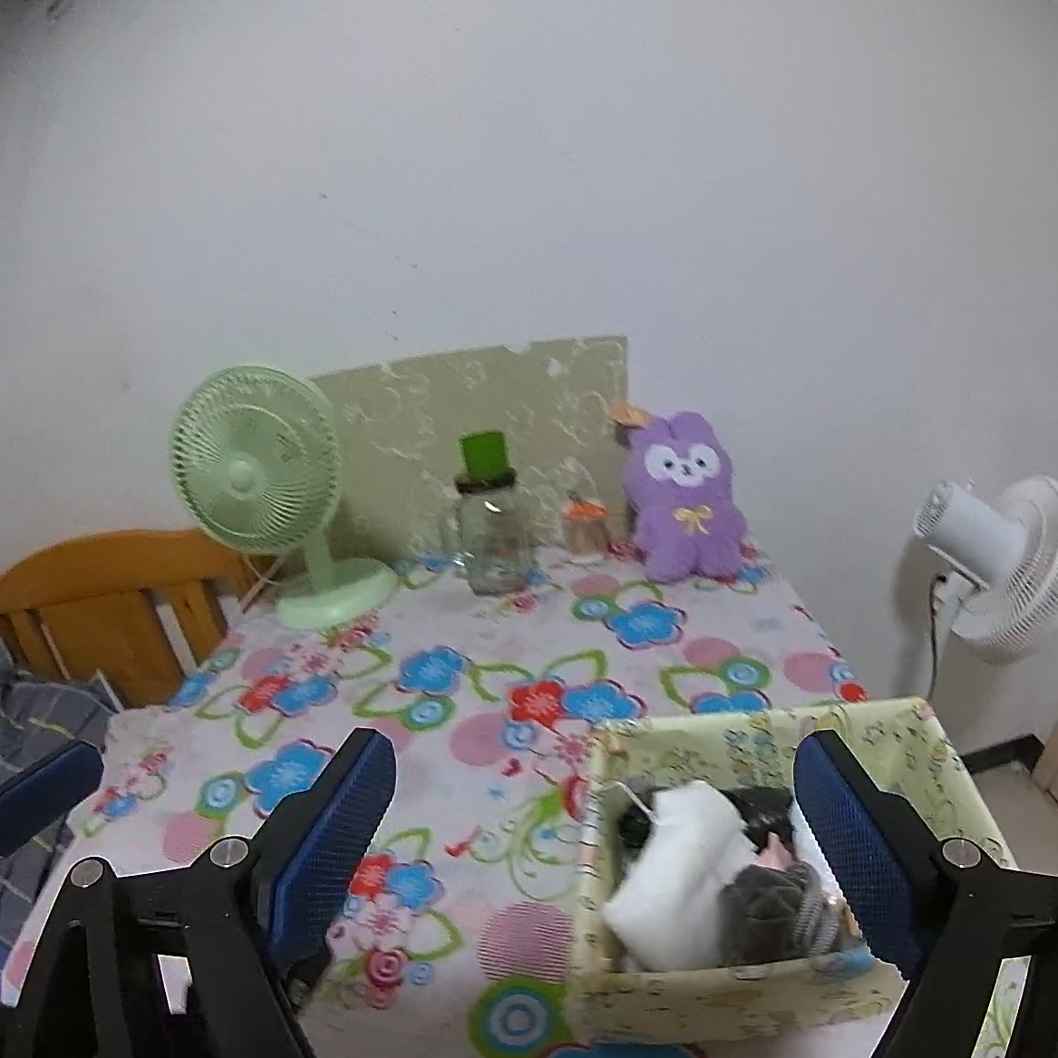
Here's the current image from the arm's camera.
- If the arms must not cross, with one working from the image's left and the other from its right, which object goes to the right arm, the green desk fan @ (258,481) or the green lid?
A) the green desk fan
B) the green lid
- B
- Explaining to a person looking back at the camera: is the white fan @ (1006,563) on their left or right relative to the green lid?
A) right
B) left
- B
- If I poke the left side of the white fan @ (1006,563), as seen in the image, does it move closer to the purple plush?
A) yes
B) no
- B
- If the purple plush slid steadily leftward across the picture while the green desk fan @ (258,481) stayed put, would their side-to-side gap shrink at first?
A) yes
B) no
- A
